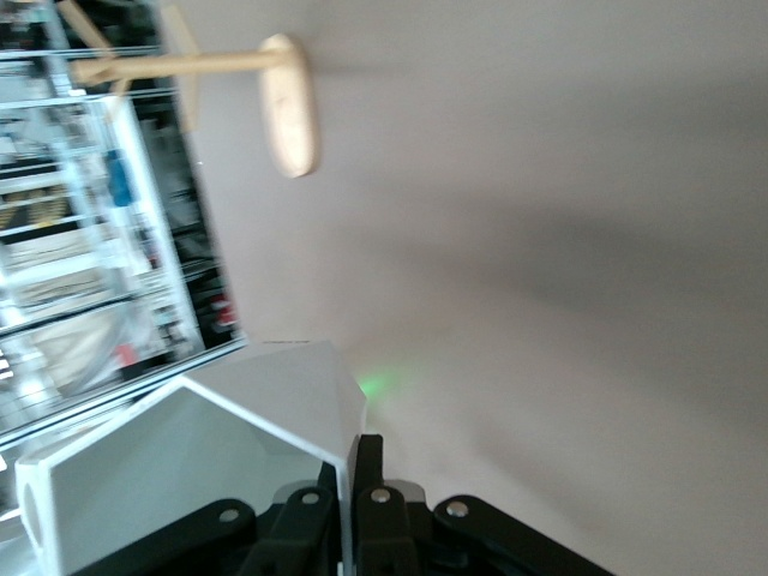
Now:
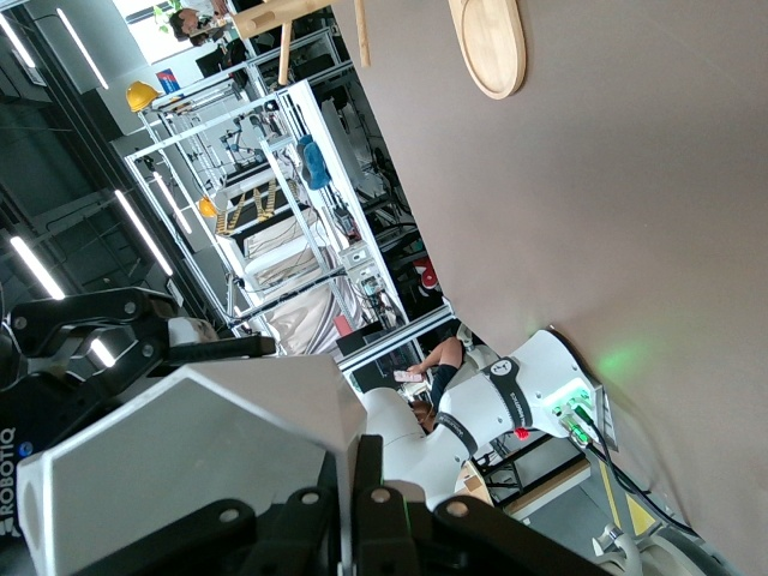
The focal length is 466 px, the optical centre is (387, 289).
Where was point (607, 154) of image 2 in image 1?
[361, 232]
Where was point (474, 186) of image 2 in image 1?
[274, 236]
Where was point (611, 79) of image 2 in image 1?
[364, 185]
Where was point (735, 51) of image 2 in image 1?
[418, 190]
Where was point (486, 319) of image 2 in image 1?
hidden
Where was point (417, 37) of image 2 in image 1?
[241, 106]
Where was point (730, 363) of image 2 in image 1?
[421, 382]
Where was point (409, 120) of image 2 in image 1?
[227, 168]
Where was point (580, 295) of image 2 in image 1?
[343, 333]
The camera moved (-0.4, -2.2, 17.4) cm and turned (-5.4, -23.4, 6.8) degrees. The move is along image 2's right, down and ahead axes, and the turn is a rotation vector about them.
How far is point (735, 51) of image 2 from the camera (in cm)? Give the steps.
Same point in image 1: (418, 190)
Lens distortion: small
With the camera's turn undone = (418, 190) rotated by (5.4, 23.4, -6.8) degrees = (613, 112)
Disparity in x = 613 - 735 = -122 px
Pixels from centre = 613 - 387 = 226 px
Depth = (focal length * move right - pixels from centre * move ahead) / disparity = (466 * (-0.4) - 226 * 17.4) / (-122) = (-186.4 - 3932.4) / (-122) = -4118.8 / (-122) = 33.8 cm
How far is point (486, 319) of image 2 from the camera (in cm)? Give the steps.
Same point in image 1: hidden, so can't triangulate
Depth by eye ~ 123.5 cm
